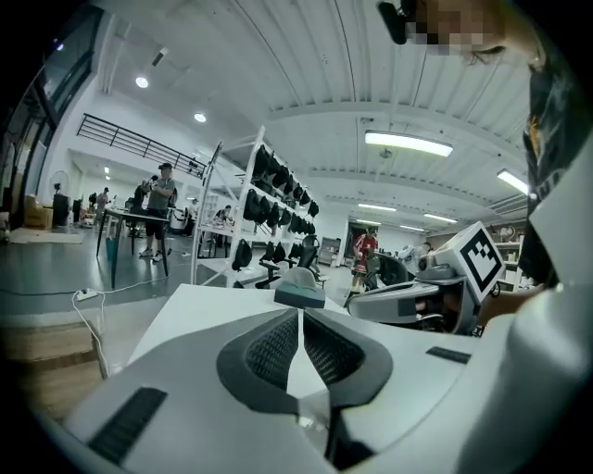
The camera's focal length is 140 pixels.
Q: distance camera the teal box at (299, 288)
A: 0.72m
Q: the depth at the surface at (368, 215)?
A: 4.32m
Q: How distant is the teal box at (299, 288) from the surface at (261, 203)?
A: 0.84m
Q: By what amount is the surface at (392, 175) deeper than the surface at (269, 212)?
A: 1.53m
